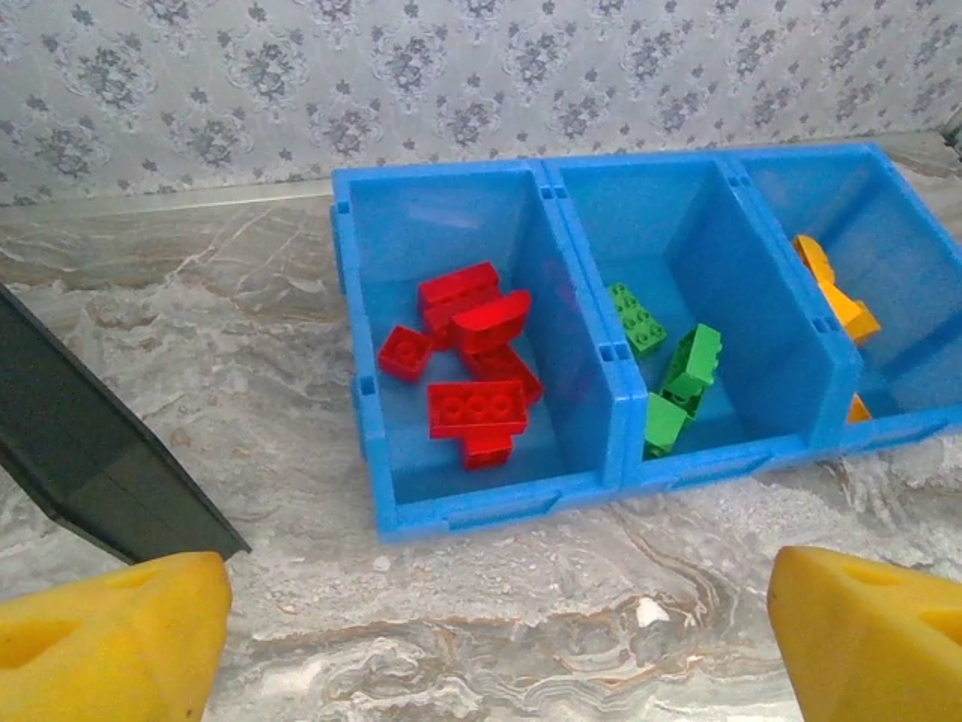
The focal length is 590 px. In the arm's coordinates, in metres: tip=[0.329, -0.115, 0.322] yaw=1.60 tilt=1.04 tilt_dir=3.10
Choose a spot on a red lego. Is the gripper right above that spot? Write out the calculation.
Red lego: pixel (406, 352)
Going straight down, the gripper lands at: (428, 707)
Error right in the image ≈ -0.032 m
Error up in the image ≈ 0.231 m
Image right, in the arm's axes = (cos(yaw), sin(yaw)) = (cos(1.60), sin(1.60)) = (-0.029, 1.000)
Image up, in the arm's axes = (-sin(yaw), cos(yaw)) = (-1.000, -0.029)
Move = error right × image right + error up × image up = -0.032 × (-0.029, 1.000) + 0.231 × (-1.000, -0.029) = (-0.230, -0.039) m
New position = tip + move = (0.329, -0.115) + (-0.230, -0.039) = (0.099, -0.154) m
Distance to move = √((-0.230)² + (-0.039)²) = 0.233 m
Lined up (within 0.02 m)? 0.233 ≥ 0.02, so no
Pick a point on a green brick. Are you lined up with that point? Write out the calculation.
Green brick: pixel (642, 331)
Going straight down, the gripper lands at: (428, 707)
Error right in the image ≈ 0.155 m
Error up in the image ≈ 0.267 m
Image right, in the arm's axes = (cos(yaw), sin(yaw)) = (cos(1.60), sin(1.60)) = (-0.029, 1.000)
Image up, in the arm's axes = (-sin(yaw), cos(yaw)) = (-1.000, -0.029)
Move = error right × image right + error up × image up = 0.155 × (-0.029, 1.000) + 0.267 × (-1.000, -0.029) = (-0.271, 0.147) m
New position = tip + move = (0.329, -0.115) + (-0.271, 0.147) = (0.058, 0.032) m
Distance to move = √((-0.271)² + 0.147²) = 0.308 m
Lined up (within 0.02 m)? 0.308 ≥ 0.02, so no
